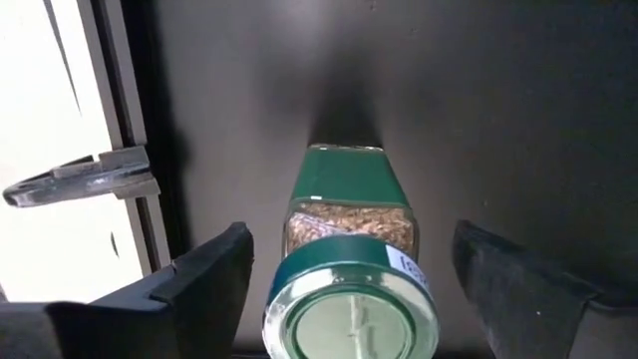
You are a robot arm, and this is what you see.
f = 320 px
Where along the depth axis is pixel [112, 264], counting from the camera?
Options: 21.3 cm | 88.3 cm | 10.5 cm | 43.4 cm
21.3 cm

Pixel [294, 76] is how far from the camera?
Options: 17.0 cm | 34.0 cm
17.0 cm

How far does the camera sit from pixel [389, 118]?
Options: 10.4 cm | 6.2 cm | 17.4 cm
17.4 cm

Please tell me the depth of pixel [58, 105] as seen from the camera.
Options: 8.6 cm | 37.3 cm | 4.1 cm | 17.9 cm
17.9 cm

Distance of pixel [174, 144] from the lens?
Options: 36.4 cm | 18.7 cm
18.7 cm

